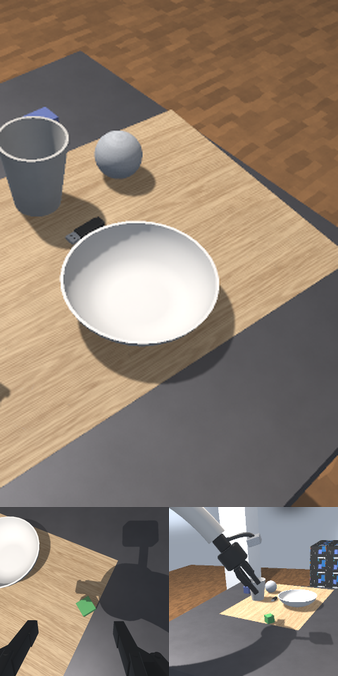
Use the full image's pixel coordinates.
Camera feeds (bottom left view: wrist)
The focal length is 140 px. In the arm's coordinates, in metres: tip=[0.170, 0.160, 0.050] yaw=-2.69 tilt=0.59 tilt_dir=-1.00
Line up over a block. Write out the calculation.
Block: at (86, 606)
Going straight down, the gripper lands at: (85, 625)
Gap right in the picture ≈ 0.003 m
Gap up in the picture ≈ 0.032 m
Picture right, in the arm's axes = (cos(yaw), sin(yaw)) = (cos(-2.69), sin(-2.69)) = (-0.900, -0.436)
Picture up, in the arm's axes = (-sin(yaw), cos(yaw)) = (0.436, -0.900)
Move = gap right × picture right + gap up × picture up = 0.003 × (-0.900, -0.436) + 0.032 × (0.436, -0.900) = (0.011, -0.030) m
New position = tip + move = (0.170, 0.160) + (0.011, -0.030) = (0.181, 0.130) m
Distance to move = √(0.011² + (-0.030)²) = 0.032 m
Lined up already (within 0.02 m)? 0.032 ≥ 0.02, so no
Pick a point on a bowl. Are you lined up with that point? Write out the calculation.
Bowl: at (1, 552)
Going straight down, the gripper lands at: (85, 625)
Gap right in the picture ≈ -0.187 m
Gap up in the picture ≈ 0.153 m
Picture right, in the arm's axes = (cos(yaw), sin(yaw)) = (cos(-2.69), sin(-2.69)) = (-0.900, -0.436)
Picture up, in the arm's axes = (-sin(yaw), cos(yaw)) = (0.436, -0.900)
Move = gap right × picture right + gap up × picture up = -0.187 × (-0.900, -0.436) + 0.153 × (0.436, -0.900) = (0.235, -0.056) m
New position = tip + move = (0.170, 0.160) + (0.235, -0.056) = (0.405, 0.104) m
Distance to move = √(0.235² + (-0.056)²) = 0.242 m
Lined up (within 0.02 m)? 0.242 ≥ 0.02, so no
